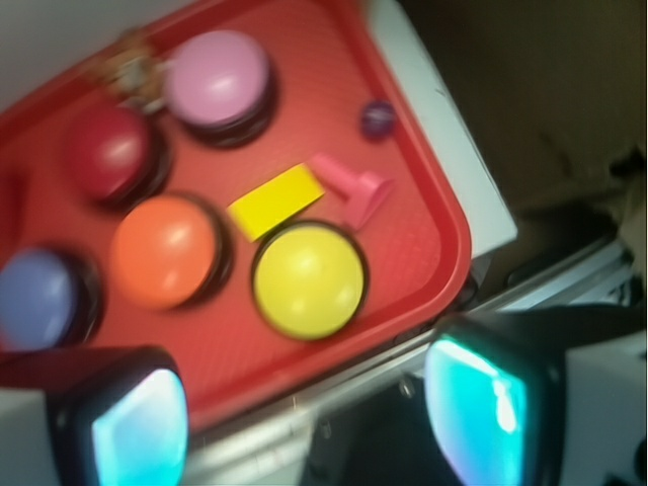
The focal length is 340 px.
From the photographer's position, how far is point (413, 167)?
0.253 metres

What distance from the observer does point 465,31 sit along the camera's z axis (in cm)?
26.1

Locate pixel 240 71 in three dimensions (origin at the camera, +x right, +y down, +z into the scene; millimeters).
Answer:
(-48, -125, 232)

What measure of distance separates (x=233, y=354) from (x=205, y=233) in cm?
9.6

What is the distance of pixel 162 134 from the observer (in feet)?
0.846

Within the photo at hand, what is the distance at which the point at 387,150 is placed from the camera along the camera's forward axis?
26.0cm

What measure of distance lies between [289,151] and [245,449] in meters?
0.227

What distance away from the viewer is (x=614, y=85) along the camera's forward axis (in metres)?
0.192

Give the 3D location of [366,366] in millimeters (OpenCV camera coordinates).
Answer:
(42, 86, 242)

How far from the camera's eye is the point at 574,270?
9.12 inches

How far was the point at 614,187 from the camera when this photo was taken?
0.238 metres

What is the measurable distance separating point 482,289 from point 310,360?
0.144m

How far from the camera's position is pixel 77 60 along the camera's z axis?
0.278 m

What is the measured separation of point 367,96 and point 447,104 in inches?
2.57

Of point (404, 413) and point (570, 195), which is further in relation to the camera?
point (570, 195)

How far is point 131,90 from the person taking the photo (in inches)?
9.90

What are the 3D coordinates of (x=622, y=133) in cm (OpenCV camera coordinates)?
(21.4, -7.8, 20.3)

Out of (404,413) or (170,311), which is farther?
(170,311)

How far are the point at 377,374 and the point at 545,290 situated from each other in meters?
0.137

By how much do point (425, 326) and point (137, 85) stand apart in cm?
28.6
